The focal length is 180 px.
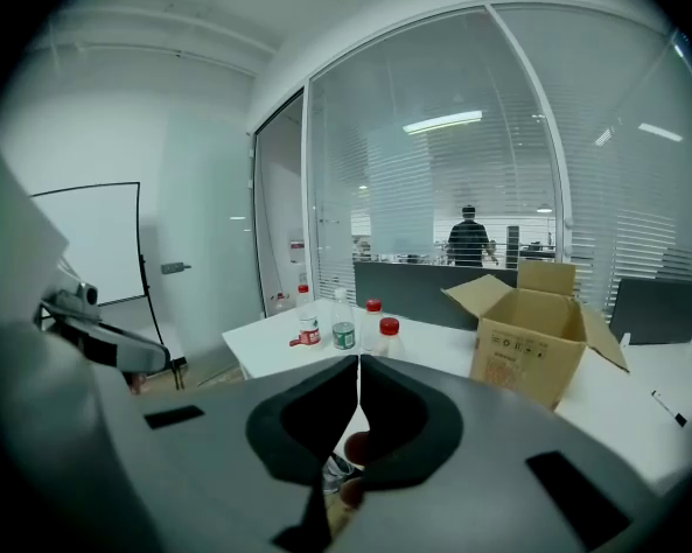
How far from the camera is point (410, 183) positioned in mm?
685

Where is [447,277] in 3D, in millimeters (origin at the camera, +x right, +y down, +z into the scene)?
(387, 5, 610)

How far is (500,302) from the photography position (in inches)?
13.62

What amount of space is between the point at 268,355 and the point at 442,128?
1.09 meters

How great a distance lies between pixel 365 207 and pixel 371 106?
554mm

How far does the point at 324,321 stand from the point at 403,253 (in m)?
0.47

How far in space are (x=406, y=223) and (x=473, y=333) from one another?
53.7cm

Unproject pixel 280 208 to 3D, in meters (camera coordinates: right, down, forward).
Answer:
(-0.874, -0.896, 2.173)

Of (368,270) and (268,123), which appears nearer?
(368,270)

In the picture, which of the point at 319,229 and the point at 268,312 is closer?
the point at 319,229

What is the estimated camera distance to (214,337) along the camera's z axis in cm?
138.0

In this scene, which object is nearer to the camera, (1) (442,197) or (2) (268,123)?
(1) (442,197)

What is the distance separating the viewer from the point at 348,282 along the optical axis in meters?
1.00

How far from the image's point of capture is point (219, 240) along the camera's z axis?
140.5 cm

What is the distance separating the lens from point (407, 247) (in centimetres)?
76.1

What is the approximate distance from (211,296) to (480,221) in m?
1.93

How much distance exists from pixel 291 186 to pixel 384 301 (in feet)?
7.31

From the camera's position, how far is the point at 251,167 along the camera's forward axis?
156.7 cm

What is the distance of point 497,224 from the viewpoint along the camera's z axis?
50.3cm

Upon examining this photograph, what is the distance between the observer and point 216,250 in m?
1.39

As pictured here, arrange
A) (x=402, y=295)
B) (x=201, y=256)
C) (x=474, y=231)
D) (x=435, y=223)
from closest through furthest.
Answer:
(x=474, y=231) → (x=435, y=223) → (x=402, y=295) → (x=201, y=256)

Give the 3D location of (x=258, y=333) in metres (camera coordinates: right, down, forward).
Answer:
(-0.372, 0.241, 0.695)

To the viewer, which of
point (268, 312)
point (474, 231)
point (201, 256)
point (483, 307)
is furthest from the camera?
point (268, 312)
